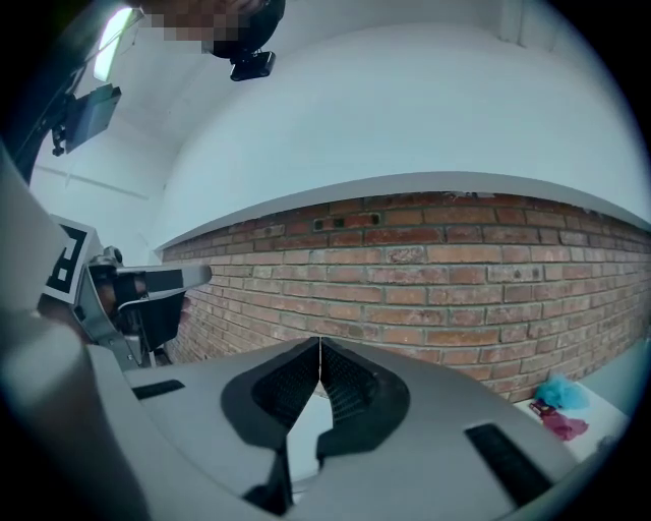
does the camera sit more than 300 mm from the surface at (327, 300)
Yes

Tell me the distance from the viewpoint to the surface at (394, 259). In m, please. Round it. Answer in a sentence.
The surface at (394, 259) appears at a camera distance of 0.42 m.

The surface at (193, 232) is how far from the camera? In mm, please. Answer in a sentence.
Seen from the camera, the surface at (193, 232) lies at a depth of 780 mm.

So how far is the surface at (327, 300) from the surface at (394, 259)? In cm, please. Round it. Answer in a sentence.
In the real scene, the surface at (327, 300) and the surface at (394, 259) are separated by 24 cm, point to point.

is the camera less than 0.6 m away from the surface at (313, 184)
Yes

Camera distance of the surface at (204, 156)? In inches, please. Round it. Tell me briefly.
The depth of the surface at (204, 156) is 33 in.

